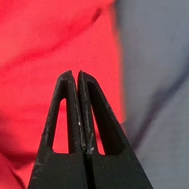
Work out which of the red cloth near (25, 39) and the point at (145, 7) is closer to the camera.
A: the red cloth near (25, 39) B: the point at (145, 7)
A
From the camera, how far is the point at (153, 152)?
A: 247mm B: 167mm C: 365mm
A
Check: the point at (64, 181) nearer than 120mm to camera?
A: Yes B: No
A
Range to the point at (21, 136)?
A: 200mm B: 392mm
A
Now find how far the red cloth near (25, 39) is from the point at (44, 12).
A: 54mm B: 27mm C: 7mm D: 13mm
B
